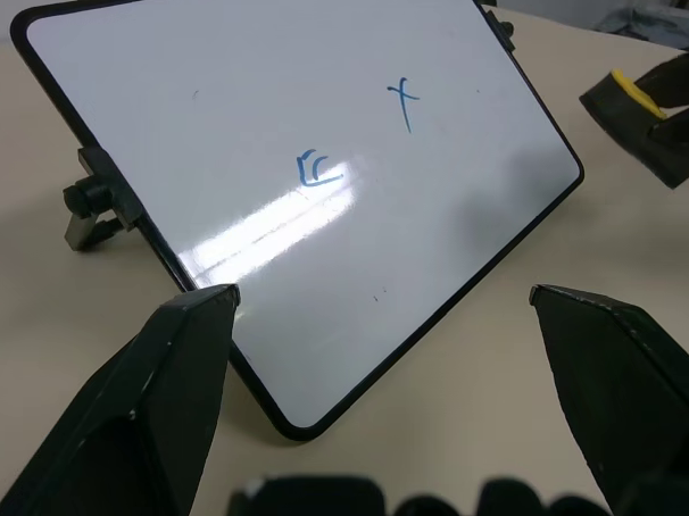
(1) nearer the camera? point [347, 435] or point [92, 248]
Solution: point [347, 435]
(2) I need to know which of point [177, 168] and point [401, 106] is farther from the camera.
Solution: point [401, 106]
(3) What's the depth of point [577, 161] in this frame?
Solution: approximately 0.322m
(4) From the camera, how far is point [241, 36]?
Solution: approximately 0.214m
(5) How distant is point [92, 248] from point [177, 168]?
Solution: approximately 0.112m
